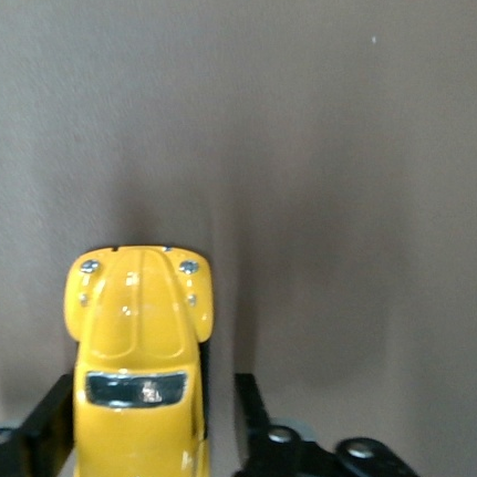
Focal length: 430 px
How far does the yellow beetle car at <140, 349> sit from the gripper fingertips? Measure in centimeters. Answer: 5.4 centimeters
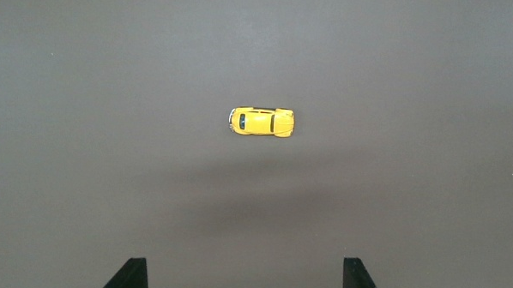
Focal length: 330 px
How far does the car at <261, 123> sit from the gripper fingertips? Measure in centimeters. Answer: 39.7 centimeters
